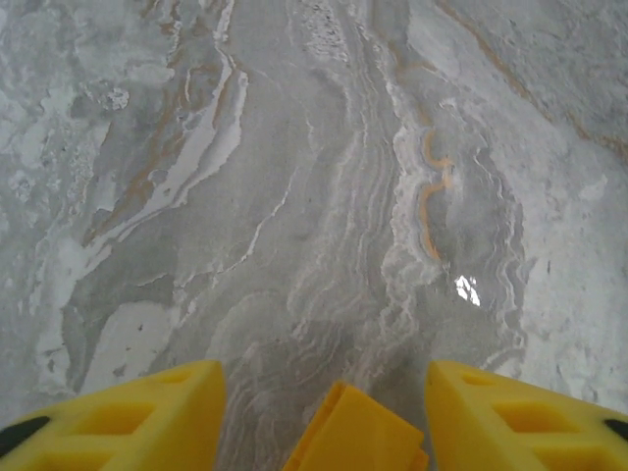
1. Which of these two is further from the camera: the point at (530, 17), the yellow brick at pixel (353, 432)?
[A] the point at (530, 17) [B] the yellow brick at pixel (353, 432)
[A]
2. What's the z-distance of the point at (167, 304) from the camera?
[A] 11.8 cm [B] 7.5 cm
[A]
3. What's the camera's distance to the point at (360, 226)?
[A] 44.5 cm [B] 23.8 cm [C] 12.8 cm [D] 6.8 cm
[C]
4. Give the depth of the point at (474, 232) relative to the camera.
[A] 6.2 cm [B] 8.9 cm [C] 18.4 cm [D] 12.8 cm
[D]
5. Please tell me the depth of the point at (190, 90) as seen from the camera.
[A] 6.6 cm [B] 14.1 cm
[B]
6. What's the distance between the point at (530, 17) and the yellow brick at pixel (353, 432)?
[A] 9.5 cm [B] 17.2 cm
[B]
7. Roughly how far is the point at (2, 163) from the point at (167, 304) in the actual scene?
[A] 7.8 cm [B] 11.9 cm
[A]
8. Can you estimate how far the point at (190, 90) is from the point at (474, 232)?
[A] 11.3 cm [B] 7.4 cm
[A]
